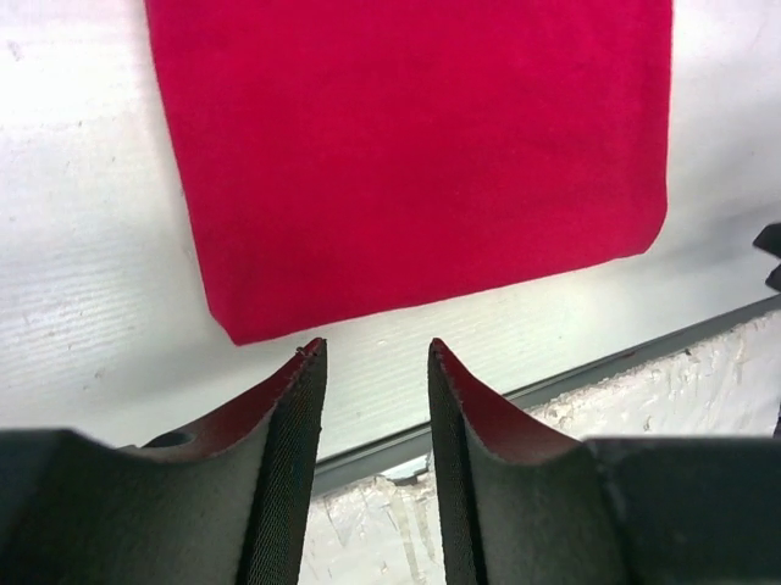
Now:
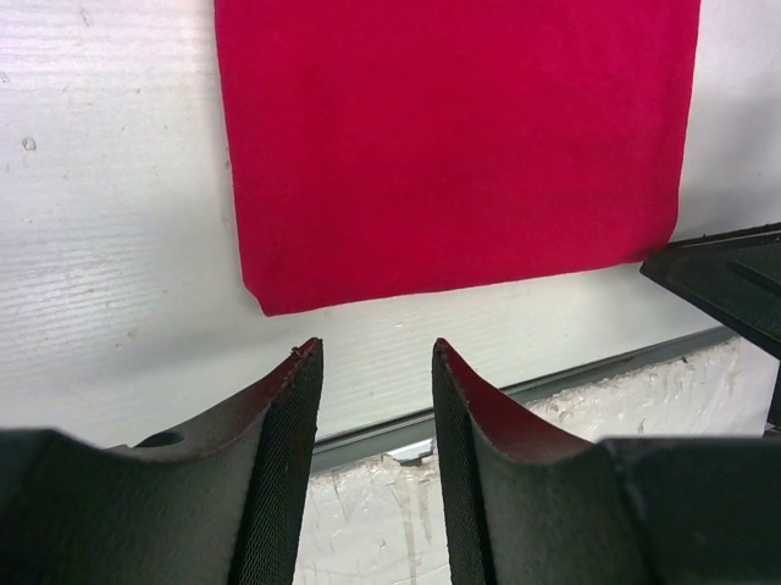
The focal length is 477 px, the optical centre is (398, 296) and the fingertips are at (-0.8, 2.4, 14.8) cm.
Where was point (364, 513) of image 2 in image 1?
[361, 537]
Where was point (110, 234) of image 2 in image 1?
[66, 274]
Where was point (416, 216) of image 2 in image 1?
[389, 228]
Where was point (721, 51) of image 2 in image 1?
[703, 29]
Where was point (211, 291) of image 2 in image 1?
[177, 326]
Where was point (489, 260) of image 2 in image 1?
[471, 268]
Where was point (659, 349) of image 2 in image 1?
[660, 342]
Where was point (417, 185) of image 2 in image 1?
[388, 196]
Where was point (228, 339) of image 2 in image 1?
[200, 373]
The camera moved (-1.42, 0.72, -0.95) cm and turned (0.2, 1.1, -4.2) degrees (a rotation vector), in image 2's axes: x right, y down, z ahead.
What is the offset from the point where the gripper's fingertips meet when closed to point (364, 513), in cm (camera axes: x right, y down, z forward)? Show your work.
Same point in image 1: (361, 537)
Lens distortion: small
Without the rotation = (361, 537) rotated by (-0.2, -1.1, 4.2) degrees = (334, 536)
Shift in x = 334 - 364 = -30 px
Pixels from centre = 334 - 398 = -64 px
Depth = (focal length * move right - pixels from centre * move ahead) / shift = (477 * (-1.42) - (-64) * (-0.95)) / (-30) = (-677.34 - 60.8) / (-30) = -738.14 / (-30) = 24.6 cm
Right of the camera = (x - centre x) * depth / focal length = (364 - 398) * 24.6 / 477 = -1.8 cm
Down from the camera = (y - centre y) * depth / focal length = (513 - 296) * 24.6 / 477 = 11.2 cm
From the fingertips = (right, down, depth) - fingertips = (-1.8, 11.2, 24.6) - (-0.8, 2.4, 14.8) = (-1.0, 8.8, 9.8) cm
Is that point where the fingertips would close? no
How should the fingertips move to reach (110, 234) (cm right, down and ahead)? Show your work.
Same point in image 1: (66, 274)
Lens distortion: small
Without the rotation = (66, 274) rotated by (-0.2, -1.1, 4.2) degrees = (55, 250)
Shift in x = 55 - 110 = -55 px
Pixels from centre = 55 - 398 = -343 px
Depth = (focal length * move right - pixels from centre * move ahead) / shift = (477 * (-1.42) - (-343) * (-0.95)) / (-55) = (-677.34 - 325.85) / (-55) = -1003.19 / (-55) = 18.2 cm
Right of the camera = (x - centre x) * depth / focal length = (110 - 398) * 18.2 / 477 = -11.0 cm
Down from the camera = (y - centre y) * depth / focal length = (234 - 296) * 18.2 / 477 = -2.4 cm
From the fingertips = (right, down, depth) - fingertips = (-11.0, -2.4, 18.2) - (-0.8, 2.4, 14.8) = (-10.2, -4.8, 3.4) cm
Is that point where the fingertips would close? no
